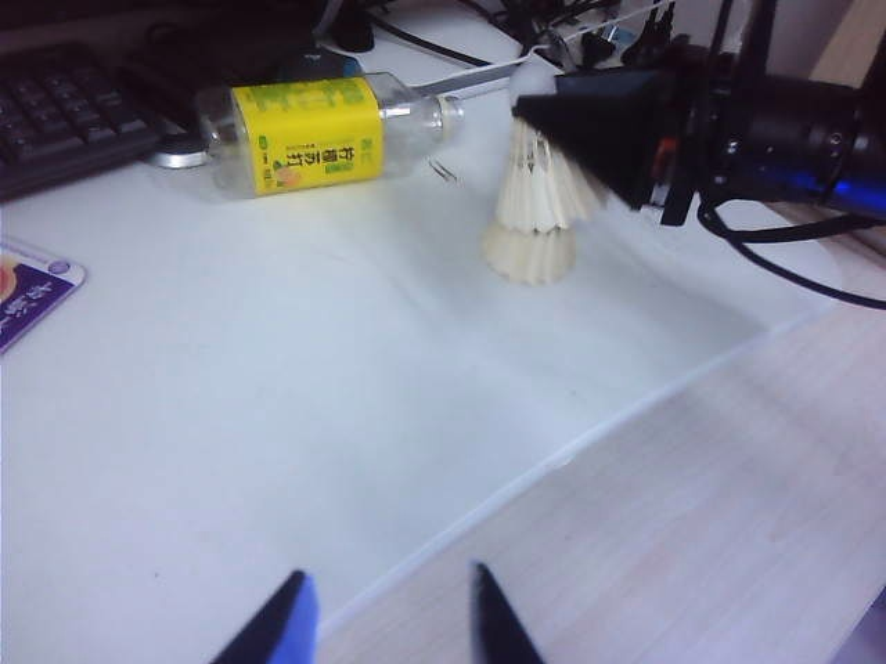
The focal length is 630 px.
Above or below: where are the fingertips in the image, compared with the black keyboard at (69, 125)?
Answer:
Below.
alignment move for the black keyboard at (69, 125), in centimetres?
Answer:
left by 22.9 and up by 0.4
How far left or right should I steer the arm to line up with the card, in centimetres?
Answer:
left by 21.5
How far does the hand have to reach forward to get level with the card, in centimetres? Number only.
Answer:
24.1
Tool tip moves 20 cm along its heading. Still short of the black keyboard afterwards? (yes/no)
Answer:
Yes.
